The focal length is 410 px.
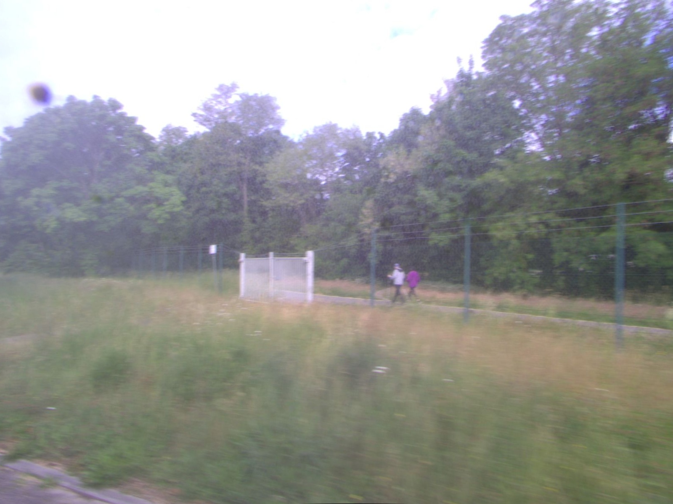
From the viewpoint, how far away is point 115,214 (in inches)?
1208

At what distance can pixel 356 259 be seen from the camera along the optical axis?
3052 cm

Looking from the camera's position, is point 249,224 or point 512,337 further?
point 249,224

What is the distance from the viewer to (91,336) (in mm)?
5847

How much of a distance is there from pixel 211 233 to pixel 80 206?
29612 millimetres

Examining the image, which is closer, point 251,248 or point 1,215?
point 1,215

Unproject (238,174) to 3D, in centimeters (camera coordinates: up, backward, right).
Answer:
(831, -4651, -1087)

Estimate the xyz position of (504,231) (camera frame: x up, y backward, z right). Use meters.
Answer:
(0.85, -17.11, 7.05)

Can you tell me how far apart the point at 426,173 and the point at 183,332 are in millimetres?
18631

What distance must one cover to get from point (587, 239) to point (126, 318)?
52.3ft

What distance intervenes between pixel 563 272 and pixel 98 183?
31509 mm

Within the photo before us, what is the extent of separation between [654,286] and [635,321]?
7321 mm

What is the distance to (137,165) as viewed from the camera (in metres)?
31.7

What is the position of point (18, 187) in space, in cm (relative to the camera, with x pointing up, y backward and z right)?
(401, -2774, -2064)

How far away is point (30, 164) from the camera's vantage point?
28.2m

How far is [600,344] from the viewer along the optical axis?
6.87m

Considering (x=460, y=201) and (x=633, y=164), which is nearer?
(x=633, y=164)

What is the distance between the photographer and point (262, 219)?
1762 inches

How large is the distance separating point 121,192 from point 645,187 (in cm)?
3265

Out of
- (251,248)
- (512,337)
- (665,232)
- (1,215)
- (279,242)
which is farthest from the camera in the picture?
(251,248)

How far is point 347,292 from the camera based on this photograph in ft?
72.0

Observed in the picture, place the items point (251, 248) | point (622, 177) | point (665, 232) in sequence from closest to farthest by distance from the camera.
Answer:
point (622, 177), point (665, 232), point (251, 248)

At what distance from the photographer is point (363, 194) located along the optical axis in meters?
30.1
